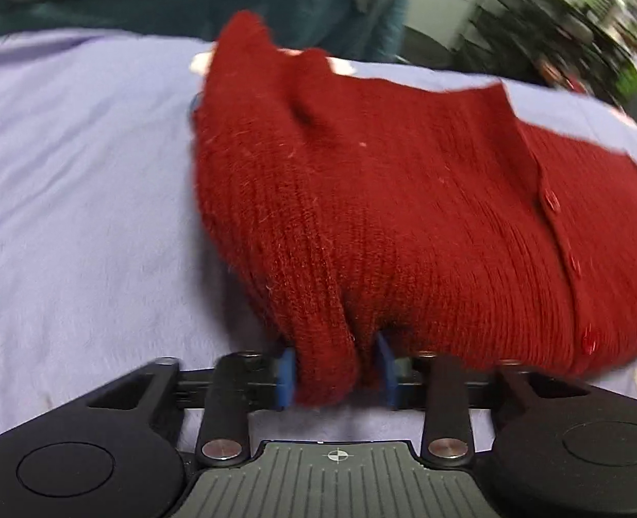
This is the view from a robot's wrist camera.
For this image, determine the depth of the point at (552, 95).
43.5 cm
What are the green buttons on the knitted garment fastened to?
The buttons are red, not green.
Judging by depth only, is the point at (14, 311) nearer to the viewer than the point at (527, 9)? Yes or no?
yes
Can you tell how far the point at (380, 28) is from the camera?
78.7 cm
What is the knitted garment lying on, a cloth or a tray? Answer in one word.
Cloth
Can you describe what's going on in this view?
A dark gripper with blue-lined fingers is at the edge of a red knitted garment, with a fold of the knit between its fingers. The garment has buttons down the front and lies on a pale lavender cloth. Behind it are a dark teal fabric and some green foliage.
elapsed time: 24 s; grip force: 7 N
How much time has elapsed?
The elapsed time is 24 s.
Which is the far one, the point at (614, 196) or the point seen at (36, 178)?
the point at (614, 196)
